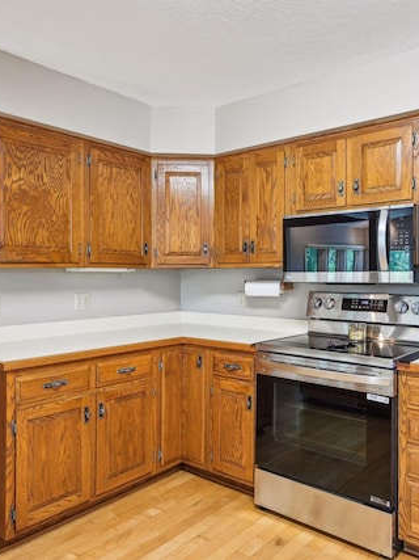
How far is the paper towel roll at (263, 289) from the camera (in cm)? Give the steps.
Edges: (243, 289), (282, 289)
Physical size ~ 26.0 cm
Apparent size = 282 - 243 = 39 px
Focal length ~ 480 px
Depth = focal length * physical size / apparent size = 480 * 26.0 / 39 = 320.0 cm
